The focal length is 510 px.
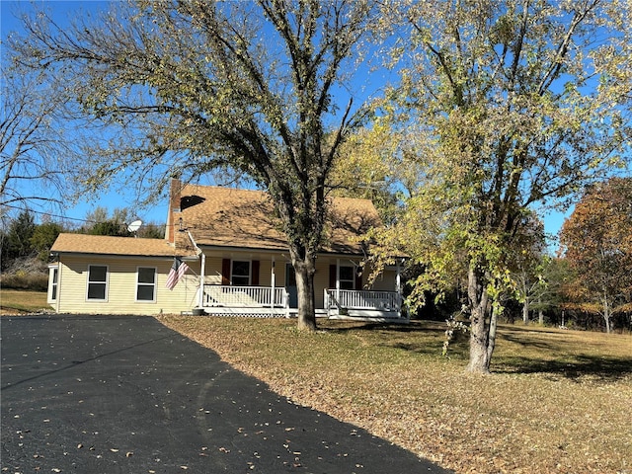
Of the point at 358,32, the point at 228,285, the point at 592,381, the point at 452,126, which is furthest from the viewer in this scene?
the point at 228,285

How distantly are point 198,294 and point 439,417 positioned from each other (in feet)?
52.6

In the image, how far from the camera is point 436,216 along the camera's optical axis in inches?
404

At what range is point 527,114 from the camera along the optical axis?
380 inches

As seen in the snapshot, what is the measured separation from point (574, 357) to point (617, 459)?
38.8 feet

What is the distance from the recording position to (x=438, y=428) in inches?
264

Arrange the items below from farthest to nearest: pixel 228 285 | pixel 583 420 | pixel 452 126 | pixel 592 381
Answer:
pixel 228 285
pixel 592 381
pixel 452 126
pixel 583 420

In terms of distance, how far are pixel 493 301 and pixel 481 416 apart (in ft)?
9.72

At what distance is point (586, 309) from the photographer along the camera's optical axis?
123 feet

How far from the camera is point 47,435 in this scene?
569cm

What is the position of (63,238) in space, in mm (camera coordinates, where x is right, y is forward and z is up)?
(-11710, 23531, -69)

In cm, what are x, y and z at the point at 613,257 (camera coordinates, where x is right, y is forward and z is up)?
(2002, 3409, -136)

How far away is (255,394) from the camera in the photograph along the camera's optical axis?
8.30 metres

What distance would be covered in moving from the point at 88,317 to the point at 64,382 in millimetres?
12375

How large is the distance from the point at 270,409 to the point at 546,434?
377cm

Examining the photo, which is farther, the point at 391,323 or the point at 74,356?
the point at 391,323

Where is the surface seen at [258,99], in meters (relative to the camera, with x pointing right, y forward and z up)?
(-1.66, 14.59, 3.97)

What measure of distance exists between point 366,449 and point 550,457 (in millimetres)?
2047

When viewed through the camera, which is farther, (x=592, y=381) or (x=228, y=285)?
(x=228, y=285)

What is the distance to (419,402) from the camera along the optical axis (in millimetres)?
8250

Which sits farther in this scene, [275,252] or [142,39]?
[275,252]

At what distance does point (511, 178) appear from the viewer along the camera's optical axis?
10672 mm

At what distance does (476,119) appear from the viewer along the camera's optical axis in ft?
32.7
